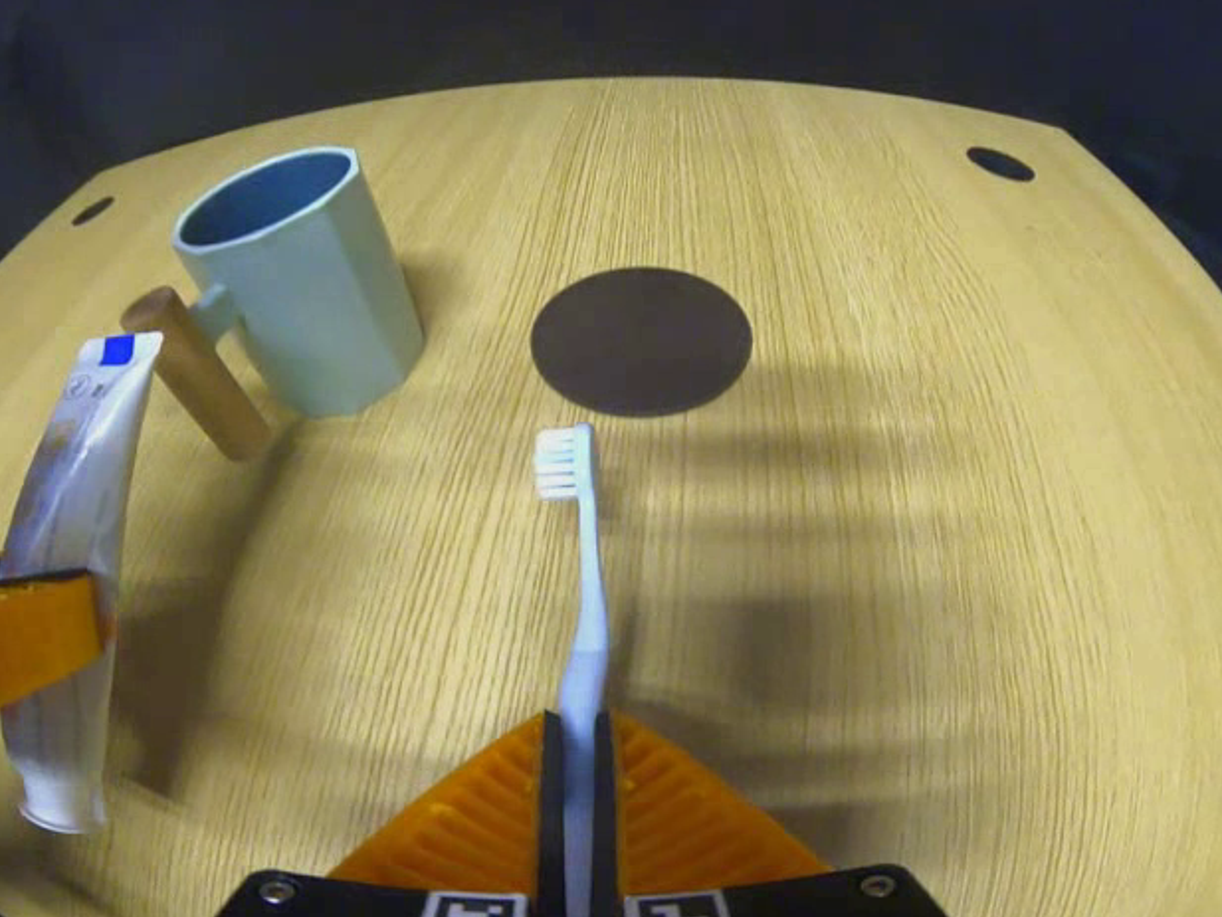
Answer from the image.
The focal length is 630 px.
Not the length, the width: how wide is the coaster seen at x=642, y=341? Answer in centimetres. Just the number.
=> 8.7
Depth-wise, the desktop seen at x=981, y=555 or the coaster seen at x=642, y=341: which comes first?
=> desktop
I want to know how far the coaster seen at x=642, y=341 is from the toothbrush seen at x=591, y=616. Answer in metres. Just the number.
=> 0.133
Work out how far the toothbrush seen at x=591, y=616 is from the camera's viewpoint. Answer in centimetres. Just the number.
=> 15.7
